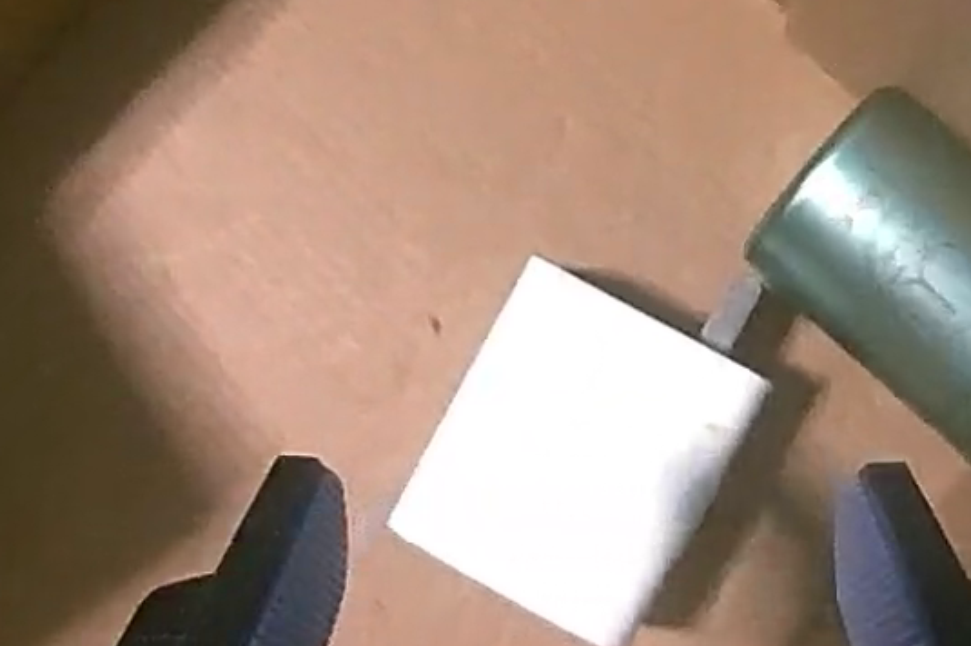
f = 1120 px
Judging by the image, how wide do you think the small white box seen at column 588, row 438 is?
~0.050m
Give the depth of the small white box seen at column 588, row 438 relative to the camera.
~0.201m
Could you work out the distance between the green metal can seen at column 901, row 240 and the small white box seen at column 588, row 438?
~0.066m
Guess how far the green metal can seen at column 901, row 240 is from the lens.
~0.187m
